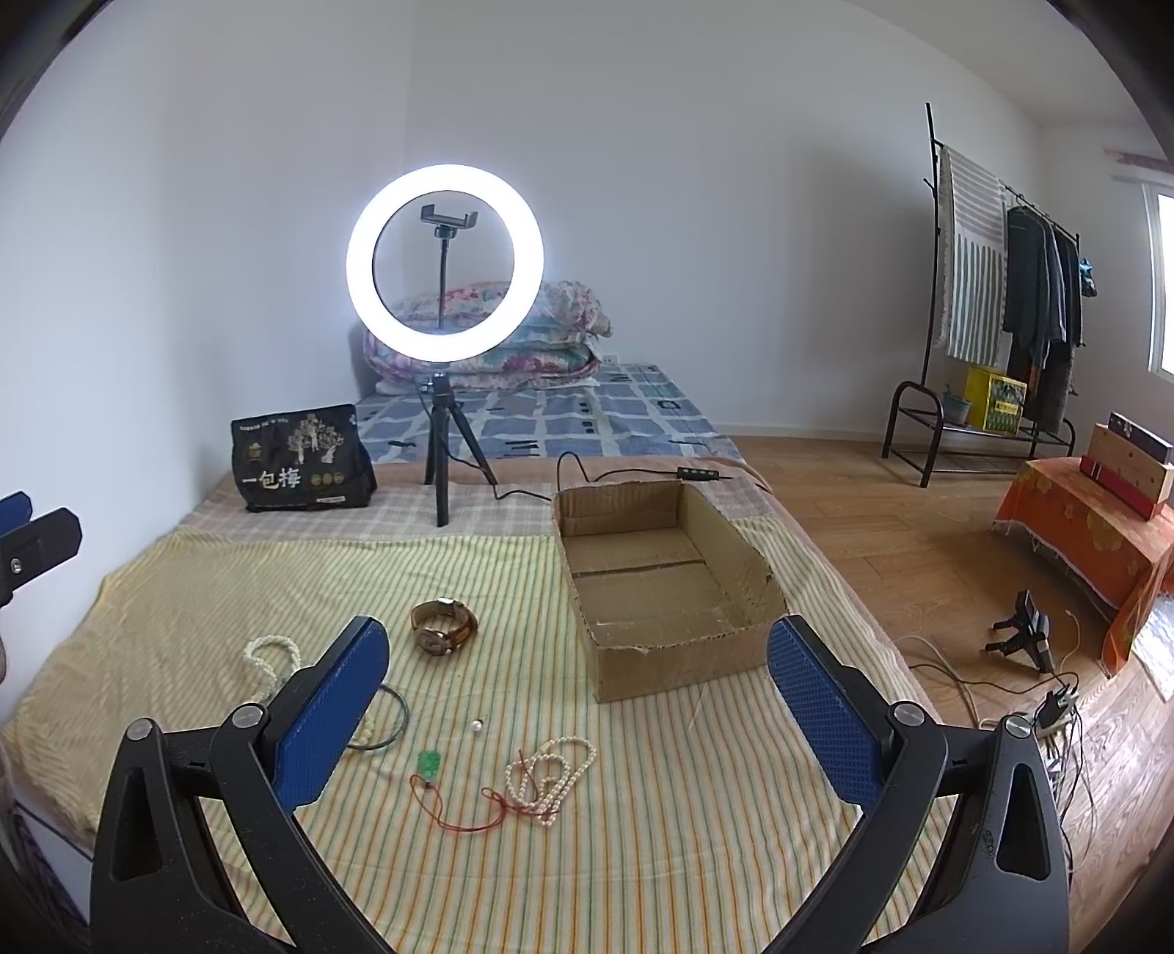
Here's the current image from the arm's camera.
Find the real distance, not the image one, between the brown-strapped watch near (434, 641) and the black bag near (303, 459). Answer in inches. Roughly 15.8 inches in a straight line.
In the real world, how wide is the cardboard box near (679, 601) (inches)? Something like 7.3 inches.
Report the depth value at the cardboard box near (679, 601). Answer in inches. Maybe 16.9 inches.
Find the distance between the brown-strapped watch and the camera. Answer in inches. Estimated at 14.4 inches.
